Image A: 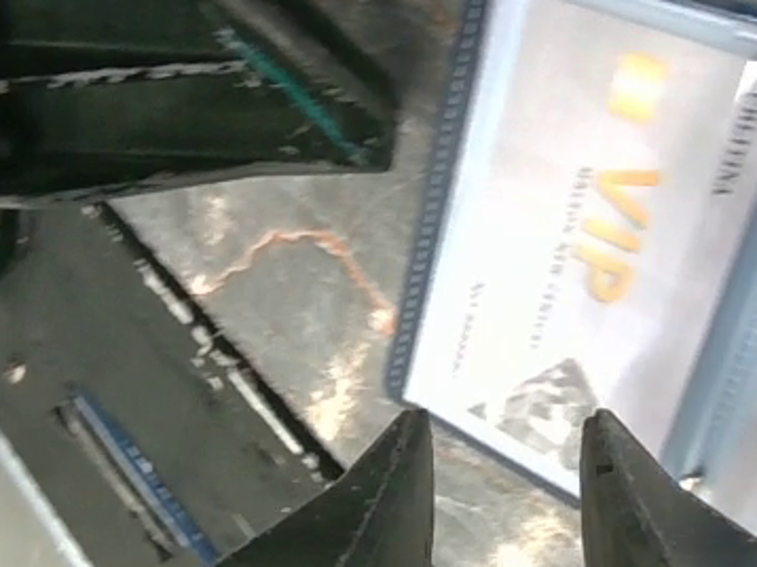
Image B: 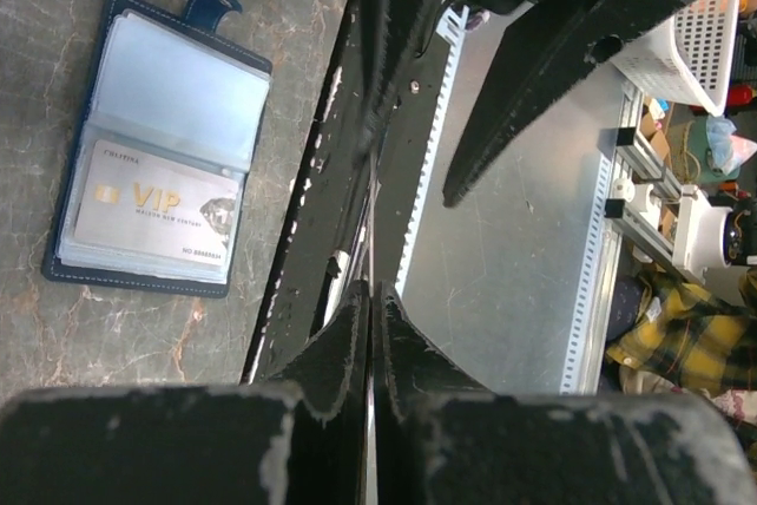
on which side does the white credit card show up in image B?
left
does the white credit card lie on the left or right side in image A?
right
